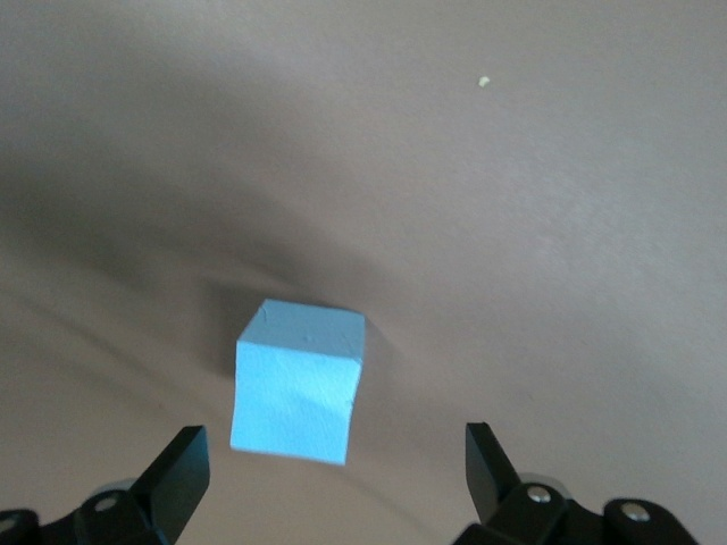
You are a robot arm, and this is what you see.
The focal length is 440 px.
<question>Depth comparison between the spot at pixel (145, 203) and the spot at pixel (533, 503): which is farther?</question>
<answer>spot at pixel (145, 203)</answer>
<question>Along the viewing direction, how far away is the spot at pixel (548, 263), in millimetres? No need to be exact. Number only.</question>
<answer>245</answer>
<question>How far from the camera would you say the spot at pixel (215, 403) is, in millimetres? No need to be exact. Number only.</question>
<answer>274</answer>
<question>Tell me whether the spot at pixel (24, 318) is closer to the camera than the spot at pixel (174, 25).</question>
<answer>No.</answer>
<question>the spot at pixel (526, 377) further than 500 mm from cam</question>
<answer>No.</answer>
<question>how far between the spot at pixel (174, 25) and the spot at pixel (145, 203)
(Unit: millimetres) No need to be exact. Number only.</question>
<answer>91</answer>
